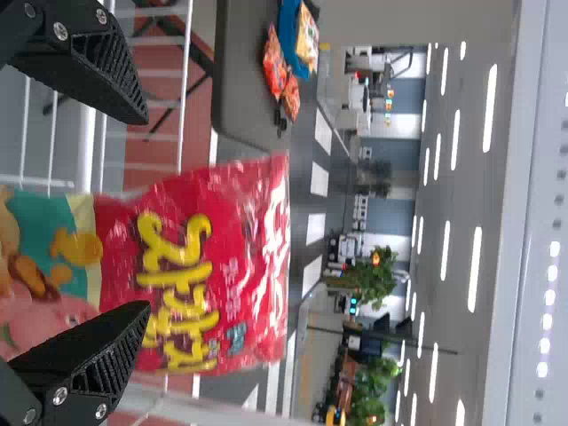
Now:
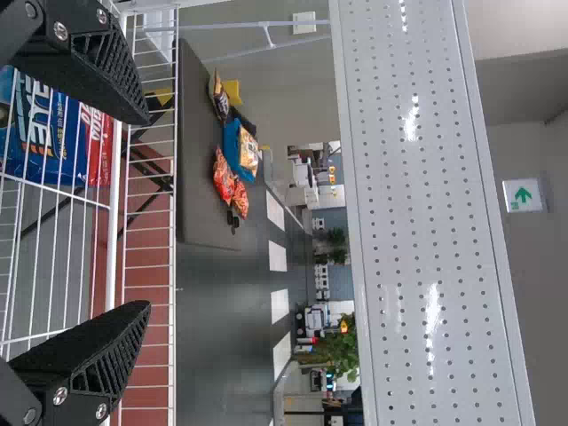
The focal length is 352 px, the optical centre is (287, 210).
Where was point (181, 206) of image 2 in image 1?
[221, 86]
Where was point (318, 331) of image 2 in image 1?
[349, 259]
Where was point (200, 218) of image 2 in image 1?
[242, 108]
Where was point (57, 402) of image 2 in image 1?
on the gripper
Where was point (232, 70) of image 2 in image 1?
out of view
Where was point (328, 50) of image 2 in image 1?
out of view
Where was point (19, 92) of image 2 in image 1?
out of view
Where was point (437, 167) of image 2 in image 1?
out of view
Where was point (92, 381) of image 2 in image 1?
on the gripper
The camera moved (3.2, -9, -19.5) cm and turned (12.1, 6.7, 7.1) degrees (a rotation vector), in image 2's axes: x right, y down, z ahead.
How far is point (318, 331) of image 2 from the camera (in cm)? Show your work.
Match in image 1: (349, 259)
Lens distortion: small
Without the rotation = (349, 259) rotated by (-12.1, -6.7, -7.1) degrees = (320, 331)
Disparity in x = 320 - 318 = 2 px, too small to triangulate
Estimated depth ≈ 784.0 cm
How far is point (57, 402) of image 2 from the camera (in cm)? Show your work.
Match in image 1: it moves with the camera, so can't triangulate
Estimated depth ≈ 9.1 cm
